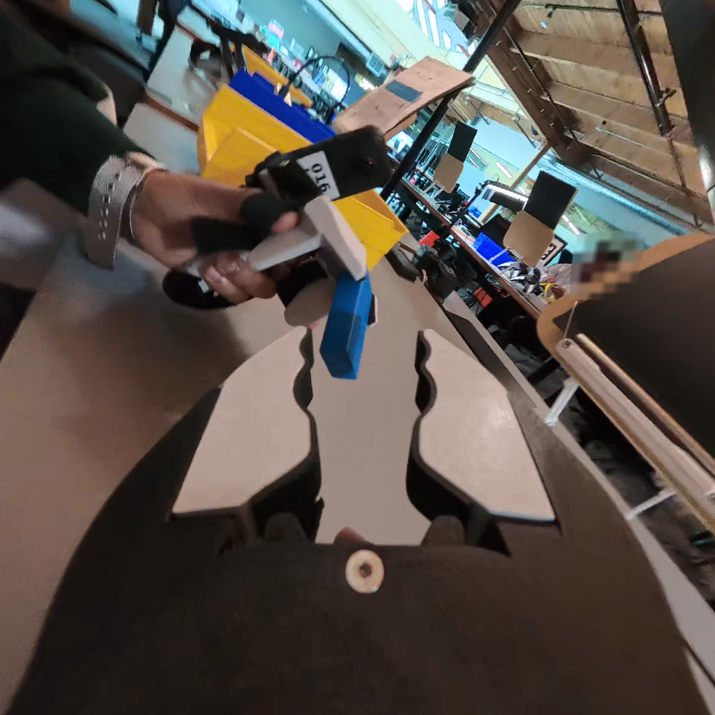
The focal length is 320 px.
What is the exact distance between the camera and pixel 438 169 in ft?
8.806

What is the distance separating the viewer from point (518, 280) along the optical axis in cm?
212.1

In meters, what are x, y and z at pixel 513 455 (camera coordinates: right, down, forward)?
(0.036, 0.023, 0.075)

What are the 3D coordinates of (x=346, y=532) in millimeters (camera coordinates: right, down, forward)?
(-7, 112, 210)

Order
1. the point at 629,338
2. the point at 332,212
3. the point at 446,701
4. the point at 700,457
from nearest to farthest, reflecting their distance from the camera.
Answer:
1. the point at 446,701
2. the point at 332,212
3. the point at 700,457
4. the point at 629,338

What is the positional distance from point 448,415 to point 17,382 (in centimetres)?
21.1

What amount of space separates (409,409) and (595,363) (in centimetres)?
21.8

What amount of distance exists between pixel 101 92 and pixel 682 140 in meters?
6.555

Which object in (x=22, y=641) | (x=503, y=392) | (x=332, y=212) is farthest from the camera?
(x=332, y=212)

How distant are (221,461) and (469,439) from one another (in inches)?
2.30

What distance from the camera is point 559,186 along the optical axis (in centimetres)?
168.2

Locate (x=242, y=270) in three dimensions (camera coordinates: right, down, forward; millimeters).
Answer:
(-79, -60, 223)

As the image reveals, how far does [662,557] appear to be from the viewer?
1.528 feet

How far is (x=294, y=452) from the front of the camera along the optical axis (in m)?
0.075

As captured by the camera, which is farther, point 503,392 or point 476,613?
point 503,392

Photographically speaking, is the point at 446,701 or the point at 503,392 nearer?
the point at 446,701

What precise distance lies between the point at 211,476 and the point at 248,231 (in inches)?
6.54

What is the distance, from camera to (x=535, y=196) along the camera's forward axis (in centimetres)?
184.3

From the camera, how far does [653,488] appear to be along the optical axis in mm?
2932

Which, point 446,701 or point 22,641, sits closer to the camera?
point 446,701

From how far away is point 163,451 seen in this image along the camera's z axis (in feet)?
0.249

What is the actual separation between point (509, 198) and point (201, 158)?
7.184 ft

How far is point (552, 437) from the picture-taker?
7.9cm
